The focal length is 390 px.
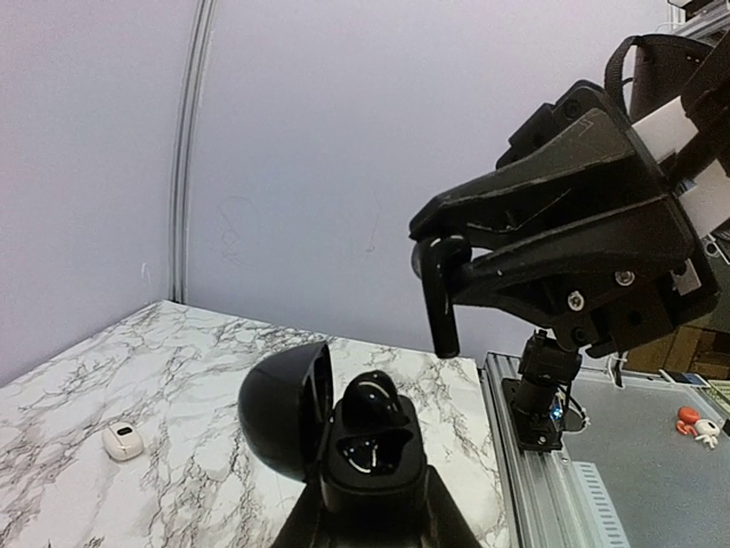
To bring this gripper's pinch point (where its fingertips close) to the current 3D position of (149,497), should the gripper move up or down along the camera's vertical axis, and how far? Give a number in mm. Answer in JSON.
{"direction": "down", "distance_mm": 167}

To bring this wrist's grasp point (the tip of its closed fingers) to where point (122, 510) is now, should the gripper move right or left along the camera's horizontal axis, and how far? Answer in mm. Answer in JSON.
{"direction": "left", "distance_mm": 247}

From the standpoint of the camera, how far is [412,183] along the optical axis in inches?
28.23

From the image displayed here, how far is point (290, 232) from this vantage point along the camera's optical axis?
2.564ft

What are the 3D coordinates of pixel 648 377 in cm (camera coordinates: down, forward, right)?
(22.2, 72.0, 64.4)

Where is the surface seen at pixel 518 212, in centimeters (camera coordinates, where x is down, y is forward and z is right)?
(-1.8, 9.4, 3.8)

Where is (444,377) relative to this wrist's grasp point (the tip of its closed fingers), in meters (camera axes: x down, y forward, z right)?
(0.114, 0.559, 0.125)

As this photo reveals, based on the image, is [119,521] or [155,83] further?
[155,83]

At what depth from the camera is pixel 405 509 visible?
0.064 m

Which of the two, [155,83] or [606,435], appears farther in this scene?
[155,83]

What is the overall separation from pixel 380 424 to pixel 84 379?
58.7 centimetres

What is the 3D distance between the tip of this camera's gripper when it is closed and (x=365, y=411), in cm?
2.5

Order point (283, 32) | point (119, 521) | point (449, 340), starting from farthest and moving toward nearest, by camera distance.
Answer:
point (283, 32) → point (119, 521) → point (449, 340)

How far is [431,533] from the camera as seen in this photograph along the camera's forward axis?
0.065 metres

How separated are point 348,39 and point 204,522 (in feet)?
2.648

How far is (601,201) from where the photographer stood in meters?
0.101

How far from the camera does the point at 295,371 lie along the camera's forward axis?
0.262 feet

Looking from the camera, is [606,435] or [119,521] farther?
[606,435]

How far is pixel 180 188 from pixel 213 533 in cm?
72.4

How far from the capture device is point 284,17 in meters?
0.667

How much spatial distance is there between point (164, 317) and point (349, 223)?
429mm

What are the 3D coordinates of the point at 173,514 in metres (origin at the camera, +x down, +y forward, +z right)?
(0.227, 0.296, -0.194)

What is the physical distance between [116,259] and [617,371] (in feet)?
3.484

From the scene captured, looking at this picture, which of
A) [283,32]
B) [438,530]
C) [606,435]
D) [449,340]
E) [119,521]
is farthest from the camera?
[283,32]

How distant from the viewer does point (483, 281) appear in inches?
3.52

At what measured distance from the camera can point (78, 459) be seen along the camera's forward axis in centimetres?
31.7

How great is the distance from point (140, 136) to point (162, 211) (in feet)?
0.606
